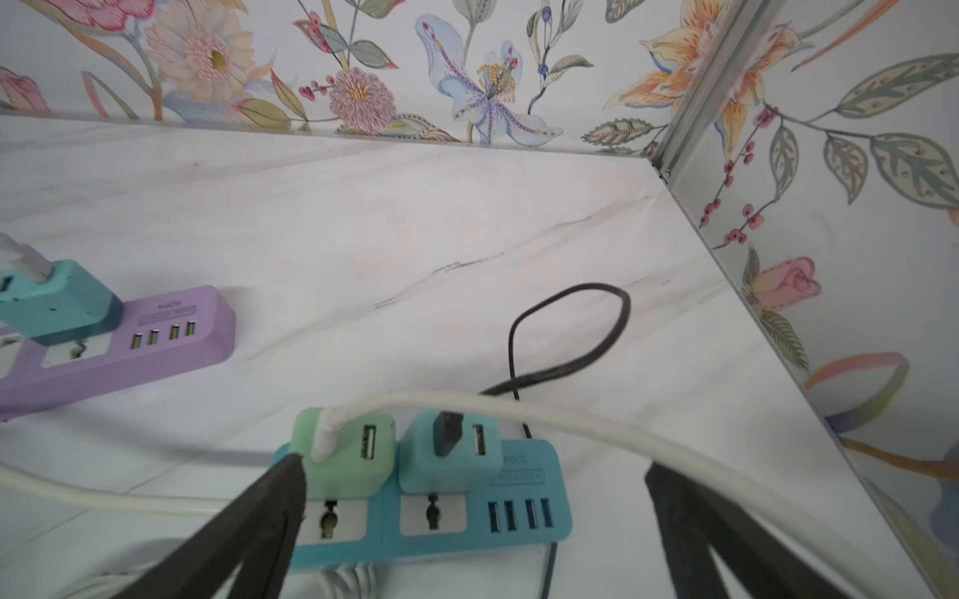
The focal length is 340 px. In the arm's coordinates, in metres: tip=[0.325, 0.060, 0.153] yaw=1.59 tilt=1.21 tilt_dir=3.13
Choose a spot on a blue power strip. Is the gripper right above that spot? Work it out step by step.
Blue power strip: at (518, 517)
Where the gripper would land: (456, 535)
Error right in the image ~ 0.031 m
Error up in the image ~ 0.008 m
Image right, in the arm's axes = (cos(yaw), sin(yaw)) = (cos(1.59), sin(1.59)) = (-0.019, 1.000)
Image up, in the arm's axes = (-sin(yaw), cos(yaw)) = (-1.000, -0.019)
Move = error right * image right + error up * image up = 0.031 * (-0.019, 1.000) + 0.008 * (-1.000, -0.019) = (-0.009, 0.031) m
New position = tip + move = (0.325, 0.060) + (-0.009, 0.031) = (0.316, 0.091) m
Length of the move = sqrt((-0.009)**2 + 0.031**2) = 0.032 m
Lined up (within 0.02 m)? 0.032 >= 0.02, so no
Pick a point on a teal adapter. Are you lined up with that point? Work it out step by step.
Teal adapter: at (450, 462)
Where the gripper would land: (456, 535)
Error right in the image ~ -0.005 m
Error up in the image ~ 0.019 m
Image right, in the arm's axes = (cos(yaw), sin(yaw)) = (cos(1.59), sin(1.59)) = (-0.019, 1.000)
Image up, in the arm's axes = (-sin(yaw), cos(yaw)) = (-1.000, -0.019)
Move = error right * image right + error up * image up = -0.005 * (-0.019, 1.000) + 0.019 * (-1.000, -0.019) = (-0.019, -0.005) m
New position = tip + move = (0.325, 0.060) + (-0.019, -0.005) = (0.306, 0.055) m
Length of the move = sqrt((-0.019)**2 + (-0.005)**2) = 0.01965 m
Lined up (within 0.02 m)? 0.01965 < 0.02, so yes
